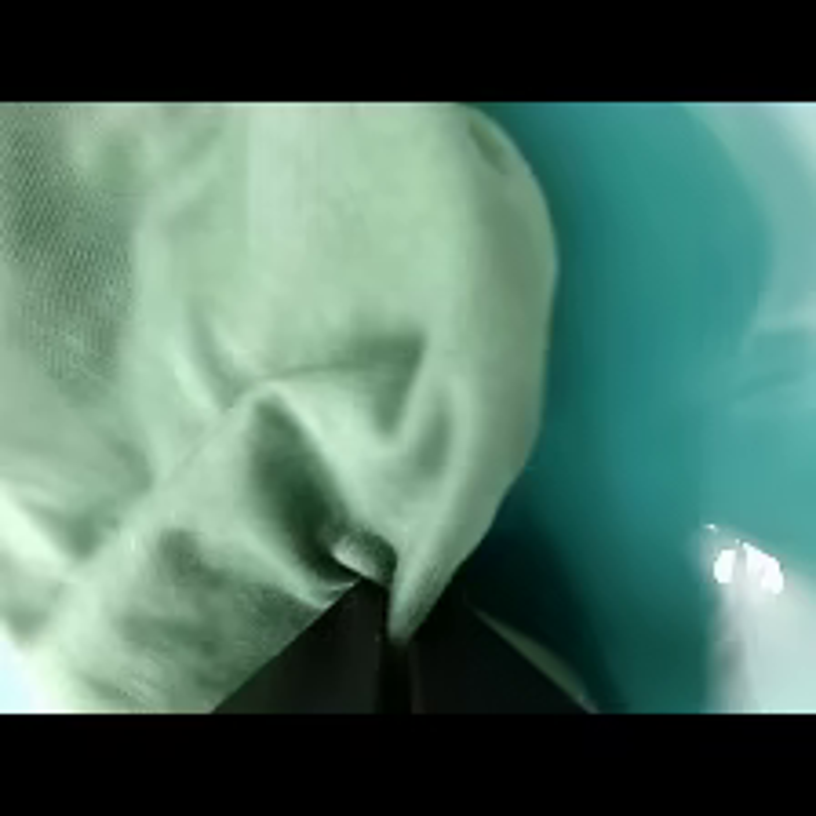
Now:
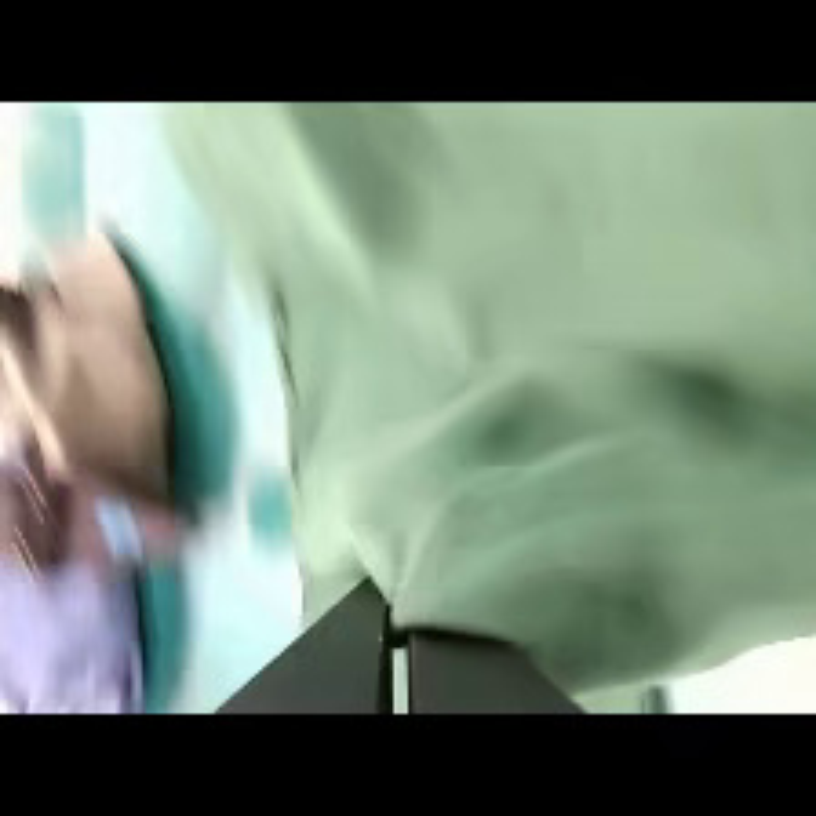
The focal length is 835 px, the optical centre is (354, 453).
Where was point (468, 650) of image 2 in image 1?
on the gripper
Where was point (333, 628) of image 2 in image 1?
on the gripper
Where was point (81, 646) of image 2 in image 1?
out of view
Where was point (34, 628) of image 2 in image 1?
out of view
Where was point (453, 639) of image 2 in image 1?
on the gripper
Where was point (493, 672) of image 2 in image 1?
on the gripper
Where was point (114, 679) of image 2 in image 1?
out of view
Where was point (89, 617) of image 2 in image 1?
out of view
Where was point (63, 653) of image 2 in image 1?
out of view
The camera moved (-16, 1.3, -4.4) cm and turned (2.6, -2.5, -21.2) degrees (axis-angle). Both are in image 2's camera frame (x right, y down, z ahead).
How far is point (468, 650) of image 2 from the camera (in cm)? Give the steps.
Same point in image 1: it moves with the camera, so can't triangulate
Estimated depth ≈ 12.4 cm
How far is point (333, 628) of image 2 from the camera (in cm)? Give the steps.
Same point in image 1: it moves with the camera, so can't triangulate
Estimated depth ≈ 13.4 cm
